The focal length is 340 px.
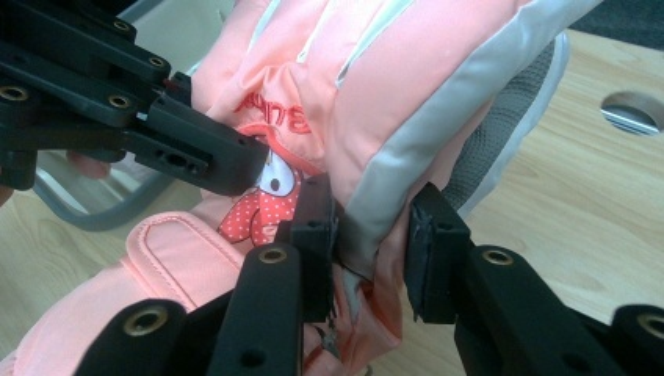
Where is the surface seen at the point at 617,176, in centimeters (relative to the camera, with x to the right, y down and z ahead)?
(22.4, -1.0, 26.3)

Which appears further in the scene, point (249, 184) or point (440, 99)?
point (249, 184)

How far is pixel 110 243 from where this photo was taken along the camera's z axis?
302 mm

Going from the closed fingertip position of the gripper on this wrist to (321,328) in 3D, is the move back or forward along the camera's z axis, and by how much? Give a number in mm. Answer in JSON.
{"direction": "back", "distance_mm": 23}

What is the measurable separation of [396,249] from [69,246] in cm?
33.5

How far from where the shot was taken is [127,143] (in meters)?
0.095

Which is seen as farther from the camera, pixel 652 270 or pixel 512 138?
pixel 652 270

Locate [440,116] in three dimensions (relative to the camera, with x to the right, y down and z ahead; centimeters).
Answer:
(2.3, -1.5, 7.1)

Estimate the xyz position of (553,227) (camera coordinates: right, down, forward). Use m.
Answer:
(0.165, 0.029, 0.250)

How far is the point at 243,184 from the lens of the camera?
0.100 metres

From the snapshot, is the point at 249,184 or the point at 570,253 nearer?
the point at 249,184

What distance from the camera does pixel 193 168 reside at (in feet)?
0.359

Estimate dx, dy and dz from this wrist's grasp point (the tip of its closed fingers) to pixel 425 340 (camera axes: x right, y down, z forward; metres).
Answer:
(0.054, 0.093, 0.114)

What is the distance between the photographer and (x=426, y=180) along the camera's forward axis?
0.303 feet

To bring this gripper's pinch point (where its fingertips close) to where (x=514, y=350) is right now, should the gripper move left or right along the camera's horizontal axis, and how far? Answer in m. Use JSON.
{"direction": "right", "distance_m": 0.018}

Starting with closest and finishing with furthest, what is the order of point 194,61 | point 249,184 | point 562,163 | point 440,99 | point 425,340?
1. point 440,99
2. point 249,184
3. point 425,340
4. point 562,163
5. point 194,61

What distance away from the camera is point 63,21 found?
10.8 centimetres

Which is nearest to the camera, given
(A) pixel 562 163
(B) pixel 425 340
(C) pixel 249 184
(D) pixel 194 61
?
(C) pixel 249 184

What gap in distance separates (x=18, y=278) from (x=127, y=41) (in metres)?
0.294

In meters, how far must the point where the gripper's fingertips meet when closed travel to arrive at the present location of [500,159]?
0.051

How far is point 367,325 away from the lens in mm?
96

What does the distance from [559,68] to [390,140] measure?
7.9 centimetres

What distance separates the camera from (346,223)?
91mm

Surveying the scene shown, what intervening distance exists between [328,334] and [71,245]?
12.55 inches

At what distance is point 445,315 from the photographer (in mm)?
80

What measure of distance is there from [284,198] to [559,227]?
0.239 meters

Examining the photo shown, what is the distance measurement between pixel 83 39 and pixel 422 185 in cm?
11.9
